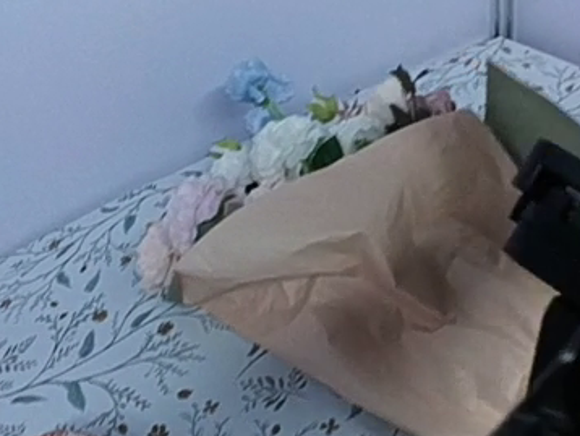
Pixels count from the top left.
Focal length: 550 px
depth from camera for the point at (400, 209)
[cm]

38.5 centimetres

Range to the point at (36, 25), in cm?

50.8 centimetres

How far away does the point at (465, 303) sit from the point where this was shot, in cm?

35.2 centimetres

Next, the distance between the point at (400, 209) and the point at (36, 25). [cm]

41.1 centimetres

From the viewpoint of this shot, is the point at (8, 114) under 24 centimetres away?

nope

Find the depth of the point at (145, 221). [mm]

596 millimetres

